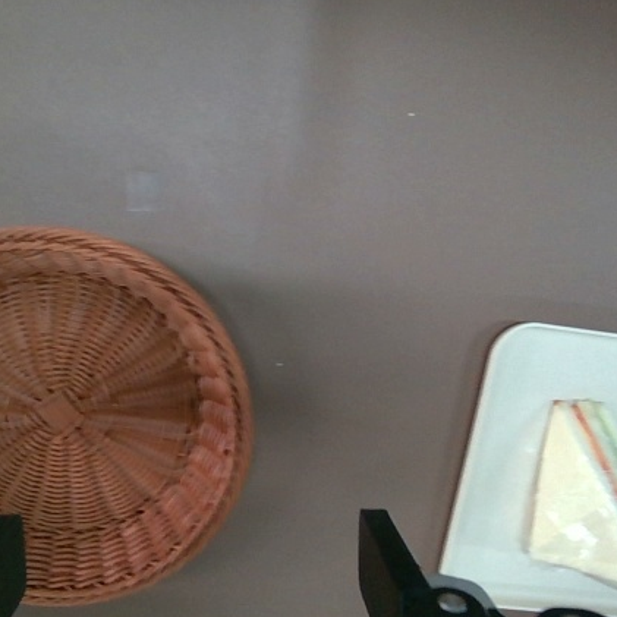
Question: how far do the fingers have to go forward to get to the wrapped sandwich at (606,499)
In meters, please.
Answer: 0.250 meters or so.

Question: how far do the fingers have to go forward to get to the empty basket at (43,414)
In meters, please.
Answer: 0.287 meters or so.

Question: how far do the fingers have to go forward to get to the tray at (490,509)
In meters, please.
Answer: 0.315 meters or so.

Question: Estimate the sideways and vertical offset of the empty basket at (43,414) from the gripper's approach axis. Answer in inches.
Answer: In the end effector's frame, pointing the fingers straight at the empty basket at (43,414) calls for a shift of 5.4 inches left and 3.1 inches down.

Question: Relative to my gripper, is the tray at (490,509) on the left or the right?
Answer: My answer: right.

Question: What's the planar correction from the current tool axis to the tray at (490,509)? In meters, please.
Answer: Aligning the claw with the tray at (490,509) in the gripper's own frame takes 0.246 meters right and 0.179 meters down.

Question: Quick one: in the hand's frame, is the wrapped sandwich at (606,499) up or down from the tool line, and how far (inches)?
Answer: The TCP, moving up or down in the end effector's frame to center on the wrapped sandwich at (606,499), needs to go 5.3 inches down.

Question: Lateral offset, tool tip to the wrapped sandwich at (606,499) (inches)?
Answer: Roughly 11.9 inches right for the wrapped sandwich at (606,499).

